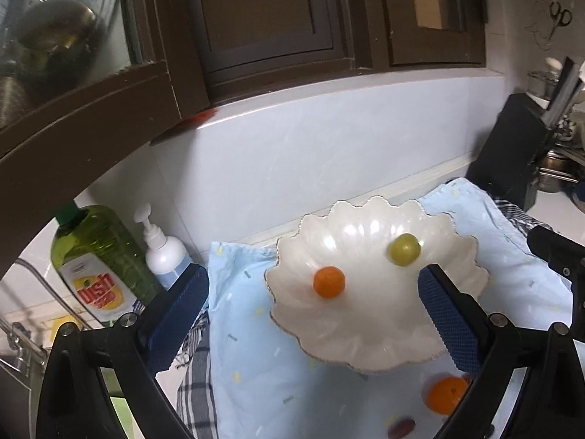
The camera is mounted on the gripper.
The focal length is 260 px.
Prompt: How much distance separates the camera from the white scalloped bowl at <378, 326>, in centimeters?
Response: 28.8cm.

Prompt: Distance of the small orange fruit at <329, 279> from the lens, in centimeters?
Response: 32.8cm.

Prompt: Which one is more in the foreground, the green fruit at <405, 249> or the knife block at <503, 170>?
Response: The green fruit.

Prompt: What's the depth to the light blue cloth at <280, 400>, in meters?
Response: 0.220m.

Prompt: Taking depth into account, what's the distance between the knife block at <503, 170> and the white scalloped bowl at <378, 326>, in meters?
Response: 0.394m.

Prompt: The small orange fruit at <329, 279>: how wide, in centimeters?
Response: 4.3cm.

